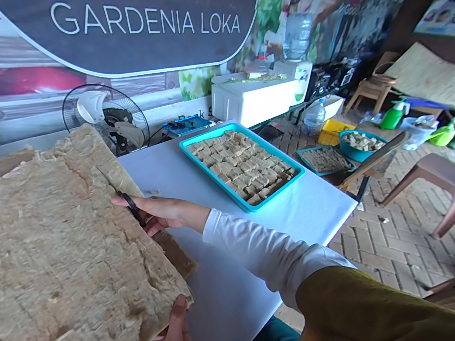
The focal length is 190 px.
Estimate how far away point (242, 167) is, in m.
0.614
